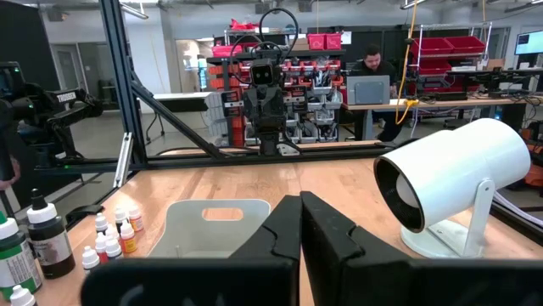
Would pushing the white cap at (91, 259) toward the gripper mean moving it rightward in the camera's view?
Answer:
Yes
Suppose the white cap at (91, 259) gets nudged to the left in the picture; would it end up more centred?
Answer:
No
